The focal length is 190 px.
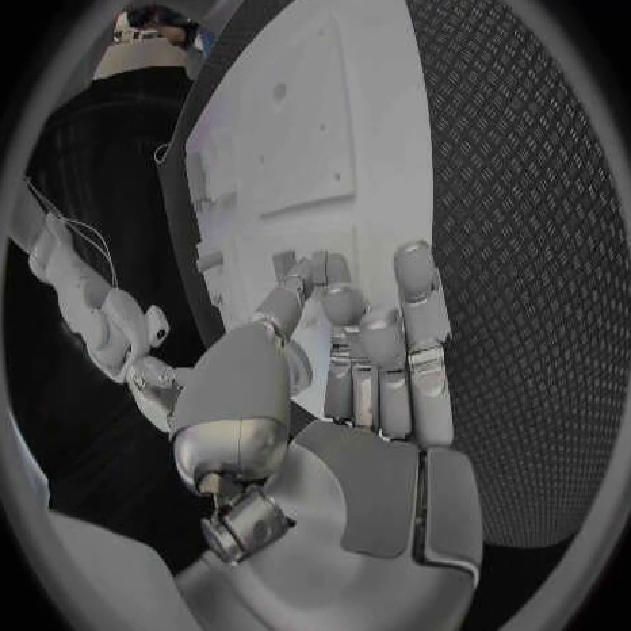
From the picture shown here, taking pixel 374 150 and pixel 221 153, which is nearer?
pixel 374 150

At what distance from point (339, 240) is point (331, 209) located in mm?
22

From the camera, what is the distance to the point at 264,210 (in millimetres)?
162

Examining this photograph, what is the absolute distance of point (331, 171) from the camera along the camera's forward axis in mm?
110

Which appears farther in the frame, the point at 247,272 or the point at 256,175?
the point at 247,272

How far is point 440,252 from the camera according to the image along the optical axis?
0.097m

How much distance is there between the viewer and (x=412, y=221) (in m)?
0.098

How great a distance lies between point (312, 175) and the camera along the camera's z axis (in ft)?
0.393

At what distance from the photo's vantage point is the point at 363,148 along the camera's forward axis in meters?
0.098

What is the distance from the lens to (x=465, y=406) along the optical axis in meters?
0.113

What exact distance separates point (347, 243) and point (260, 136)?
4.70 inches

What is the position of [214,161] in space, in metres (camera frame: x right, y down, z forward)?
(-0.133, -0.161, 0.186)

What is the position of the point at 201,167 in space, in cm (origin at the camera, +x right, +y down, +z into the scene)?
(-16.6, -17.1, 20.0)

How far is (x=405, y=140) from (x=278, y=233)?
12.3cm

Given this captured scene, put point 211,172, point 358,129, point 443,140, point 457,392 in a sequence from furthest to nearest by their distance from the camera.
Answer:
1. point 211,172
2. point 457,392
3. point 358,129
4. point 443,140

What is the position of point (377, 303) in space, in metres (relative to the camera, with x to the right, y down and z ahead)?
(0.047, -0.007, 0.134)

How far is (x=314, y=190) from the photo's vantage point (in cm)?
12.3

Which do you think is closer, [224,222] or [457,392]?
[457,392]

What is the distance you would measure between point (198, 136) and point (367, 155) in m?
0.298

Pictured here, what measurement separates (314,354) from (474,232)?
0.174 meters

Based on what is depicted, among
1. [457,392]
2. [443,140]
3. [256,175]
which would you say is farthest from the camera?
[256,175]

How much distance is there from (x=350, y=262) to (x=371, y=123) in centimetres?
7.9

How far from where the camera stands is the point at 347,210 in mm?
122
